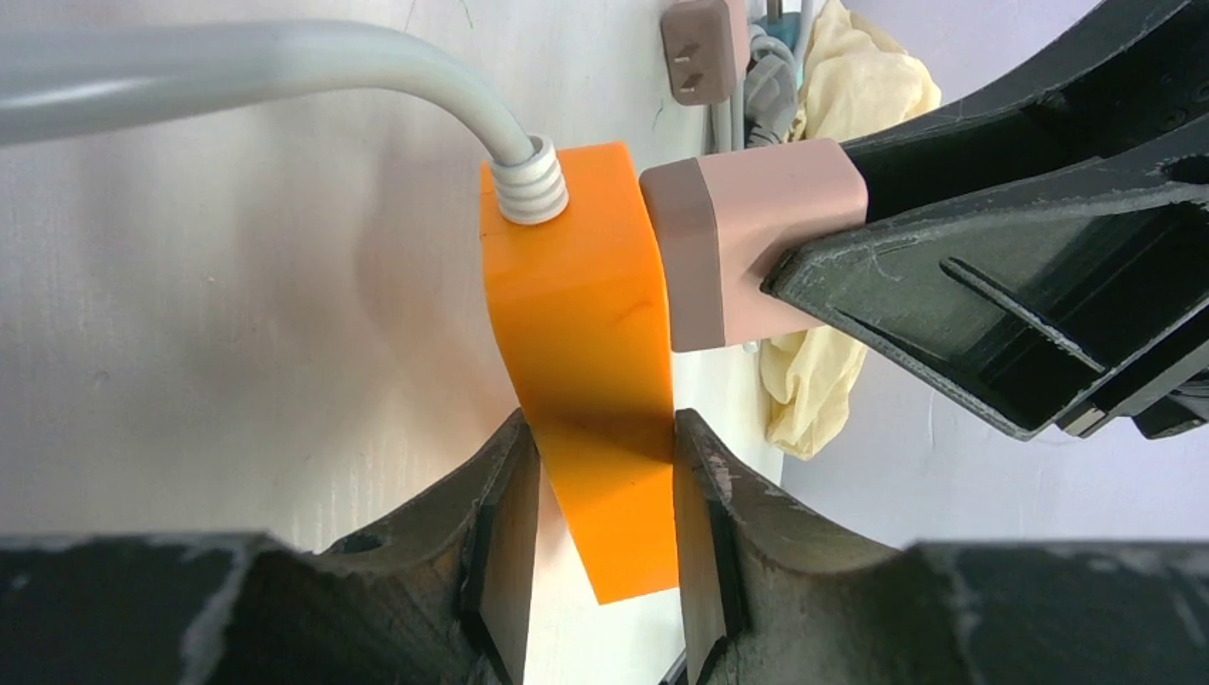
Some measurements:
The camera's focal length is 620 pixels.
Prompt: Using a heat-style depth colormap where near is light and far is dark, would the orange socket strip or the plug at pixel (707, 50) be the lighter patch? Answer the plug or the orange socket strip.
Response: The orange socket strip.

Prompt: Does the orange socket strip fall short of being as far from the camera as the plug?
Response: Yes.

